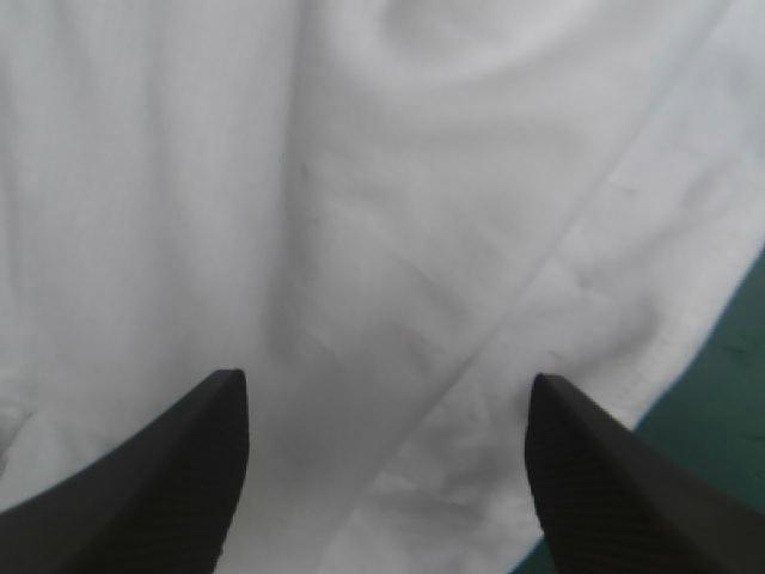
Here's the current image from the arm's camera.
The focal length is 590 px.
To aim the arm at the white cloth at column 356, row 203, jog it 7 millimeters left and 36 millimeters up.
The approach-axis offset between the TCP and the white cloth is 32 millimeters.
